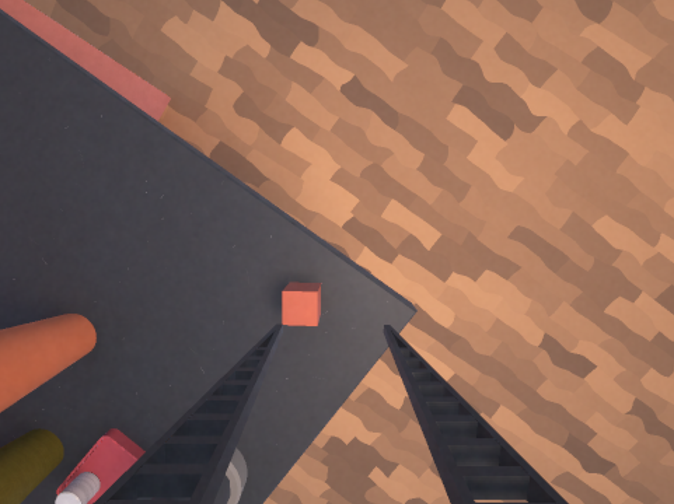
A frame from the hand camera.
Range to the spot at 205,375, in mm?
About 296 millimeters.

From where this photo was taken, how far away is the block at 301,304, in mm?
About 247 millimeters.

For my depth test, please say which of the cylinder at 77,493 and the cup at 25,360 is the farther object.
The cylinder.

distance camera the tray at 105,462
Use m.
About 0.31 meters.

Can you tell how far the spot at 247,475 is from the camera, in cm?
About 31 centimeters.

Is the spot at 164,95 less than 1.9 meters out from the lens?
Yes.

